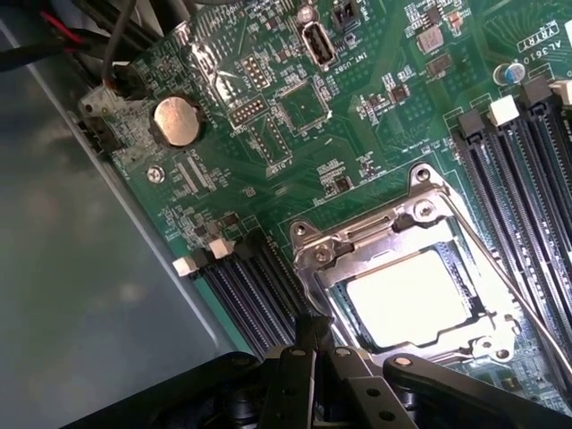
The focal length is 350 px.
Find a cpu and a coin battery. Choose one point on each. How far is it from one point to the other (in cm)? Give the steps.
Cpu: pixel (409, 297), depth ≈ 15.2 cm
Coin battery: pixel (178, 121), depth ≈ 14.5 cm
Offset across the image ≈ 12.3 cm
Depth offset = 15.2 - 14.5 = 0.7 cm
Total distance = sqrt(offset across the image^2 + depth offset^2) = sqrt(12.3^2 + 0.7^2) = 12.3 cm
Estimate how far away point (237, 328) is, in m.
0.18
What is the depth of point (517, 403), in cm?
7.9
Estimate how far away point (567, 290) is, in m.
0.14
